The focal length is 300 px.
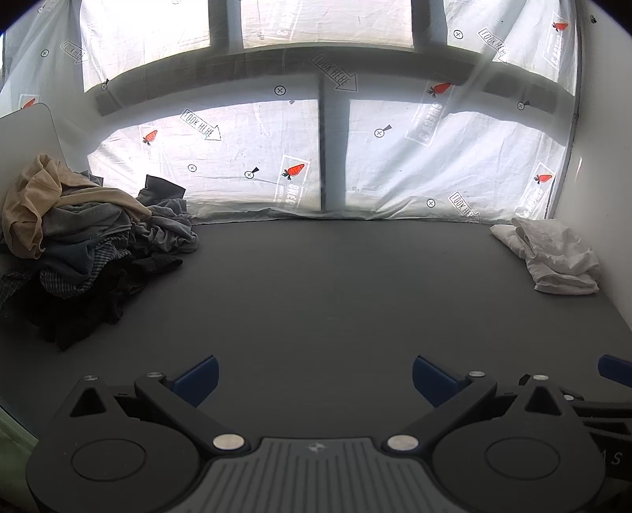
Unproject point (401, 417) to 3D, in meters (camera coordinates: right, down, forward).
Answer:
(0.128, 0.191, 0.395)

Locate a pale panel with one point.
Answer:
[28, 134]

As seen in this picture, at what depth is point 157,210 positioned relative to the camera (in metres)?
0.745

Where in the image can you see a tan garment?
(36, 197)

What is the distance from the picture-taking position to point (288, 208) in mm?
887

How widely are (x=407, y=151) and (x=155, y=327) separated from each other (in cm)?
78.7

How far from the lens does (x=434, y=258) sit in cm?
70.5

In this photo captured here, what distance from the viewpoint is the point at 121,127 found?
67.5cm

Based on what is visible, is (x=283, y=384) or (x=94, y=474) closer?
(x=94, y=474)

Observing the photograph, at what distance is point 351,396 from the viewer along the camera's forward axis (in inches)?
16.79

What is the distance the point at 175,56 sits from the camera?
55.1cm

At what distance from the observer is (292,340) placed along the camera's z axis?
1.692ft

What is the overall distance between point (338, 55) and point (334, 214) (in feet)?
1.535

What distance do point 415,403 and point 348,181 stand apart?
0.649 m

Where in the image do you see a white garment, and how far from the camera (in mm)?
[553,257], 606 mm

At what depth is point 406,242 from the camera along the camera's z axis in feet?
2.497

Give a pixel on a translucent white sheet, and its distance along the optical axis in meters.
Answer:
(253, 166), 0.808 meters

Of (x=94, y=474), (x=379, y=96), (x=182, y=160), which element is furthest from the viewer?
(x=182, y=160)

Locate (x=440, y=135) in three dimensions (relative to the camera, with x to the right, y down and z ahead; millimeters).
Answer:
(357, -434, 708)

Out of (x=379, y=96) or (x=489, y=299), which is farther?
(x=379, y=96)

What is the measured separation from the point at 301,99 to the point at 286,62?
0.114 m
